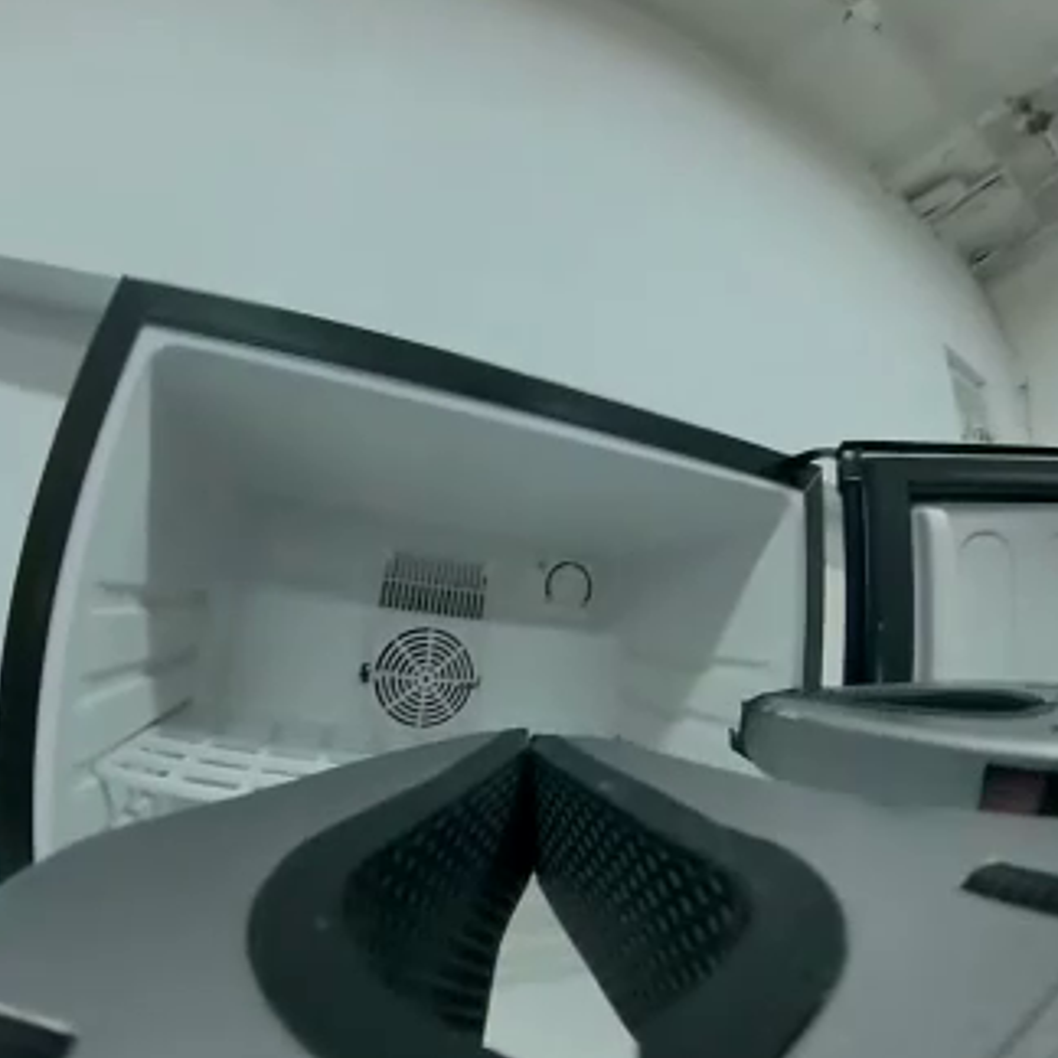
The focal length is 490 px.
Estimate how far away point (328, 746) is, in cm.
33.9
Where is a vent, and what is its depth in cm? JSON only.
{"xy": [422, 680], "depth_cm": 37.3}
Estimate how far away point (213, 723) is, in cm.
30.7
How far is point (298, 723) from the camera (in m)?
0.33
